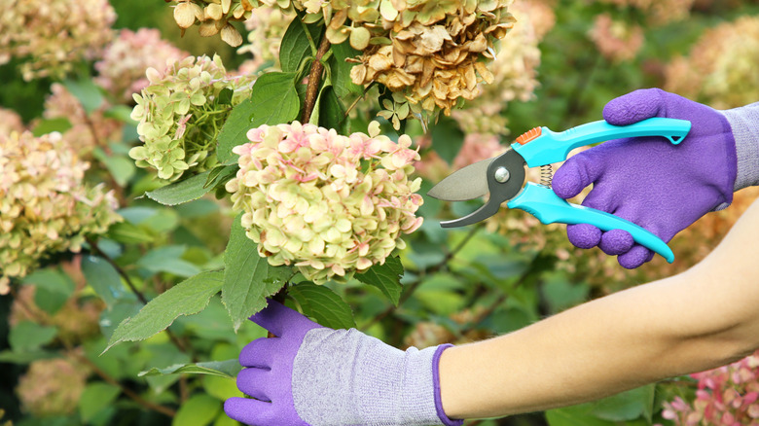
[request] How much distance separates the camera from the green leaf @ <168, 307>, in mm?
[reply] 706 millimetres or so.
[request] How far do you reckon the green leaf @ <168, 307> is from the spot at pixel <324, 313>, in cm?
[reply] Close to 12.9 centimetres.
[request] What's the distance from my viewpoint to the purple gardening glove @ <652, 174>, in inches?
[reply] The depth is 30.7 inches.
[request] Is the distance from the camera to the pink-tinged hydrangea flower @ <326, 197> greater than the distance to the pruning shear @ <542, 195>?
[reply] No
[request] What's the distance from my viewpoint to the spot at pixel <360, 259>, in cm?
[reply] 66.0 centimetres from the camera.
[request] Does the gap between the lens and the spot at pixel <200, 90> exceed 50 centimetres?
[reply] Yes
